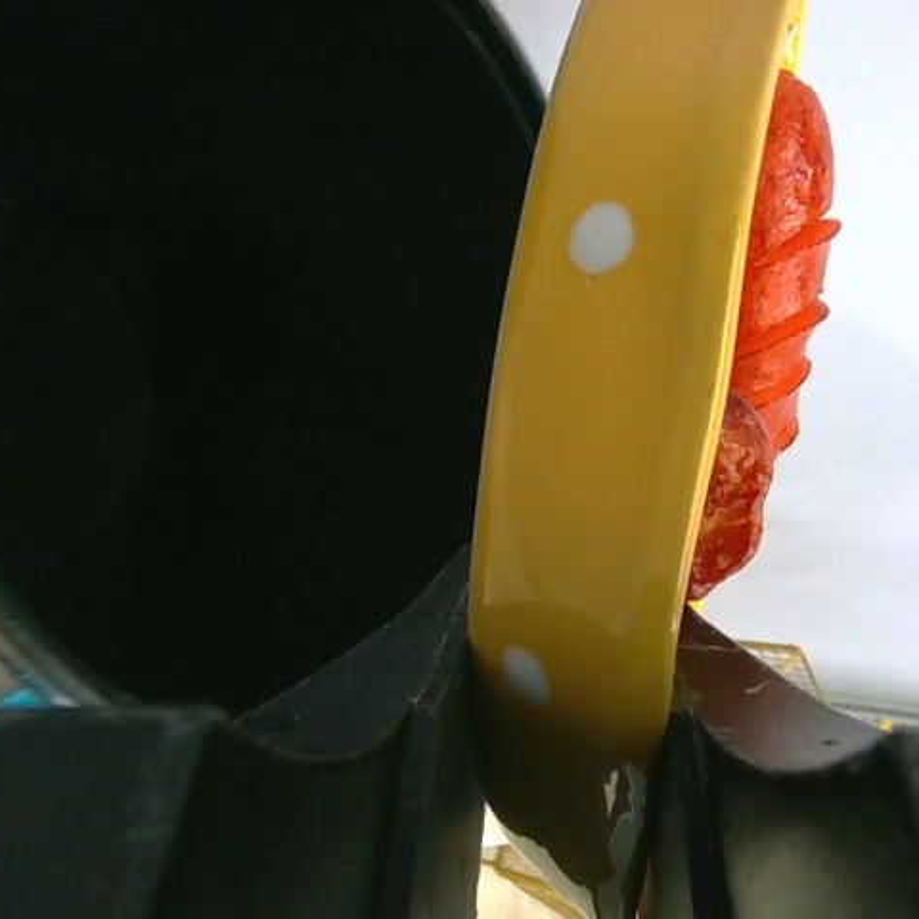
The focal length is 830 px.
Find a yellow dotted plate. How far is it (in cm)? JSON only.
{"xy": [632, 234], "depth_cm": 7.9}
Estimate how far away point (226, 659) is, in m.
0.298
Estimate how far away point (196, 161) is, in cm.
33.5
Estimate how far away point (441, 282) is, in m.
0.342
